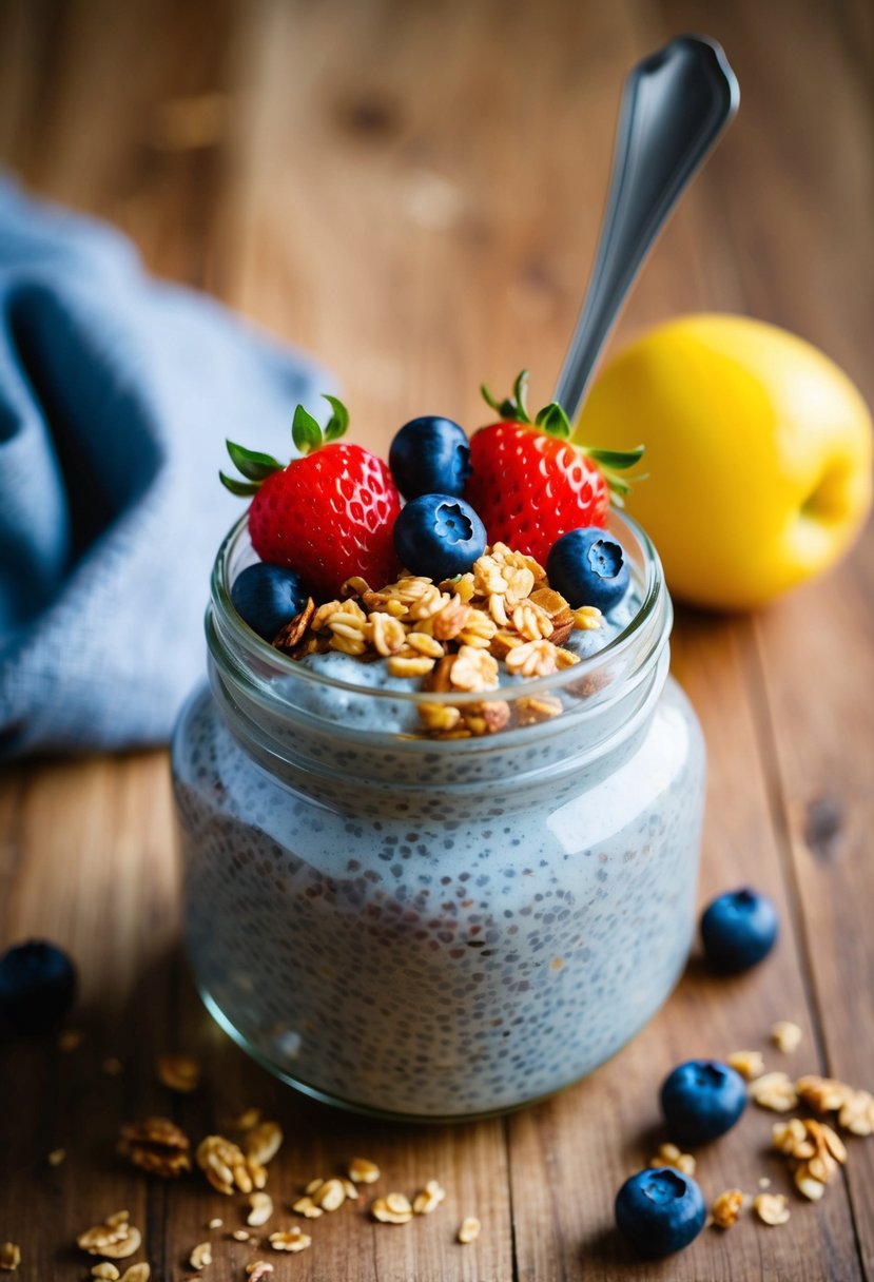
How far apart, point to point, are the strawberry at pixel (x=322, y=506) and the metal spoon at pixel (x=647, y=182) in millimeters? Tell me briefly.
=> About 105 mm, straight-line.
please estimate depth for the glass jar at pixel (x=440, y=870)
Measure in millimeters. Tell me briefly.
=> Roughly 307 mm from the viewpoint.
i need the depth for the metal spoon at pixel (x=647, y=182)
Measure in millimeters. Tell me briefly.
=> Roughly 376 mm from the viewpoint.
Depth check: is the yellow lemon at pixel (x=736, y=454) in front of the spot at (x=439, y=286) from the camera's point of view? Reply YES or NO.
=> YES.
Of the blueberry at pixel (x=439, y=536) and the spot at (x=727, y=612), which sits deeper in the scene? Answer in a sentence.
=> That's the spot at (x=727, y=612).
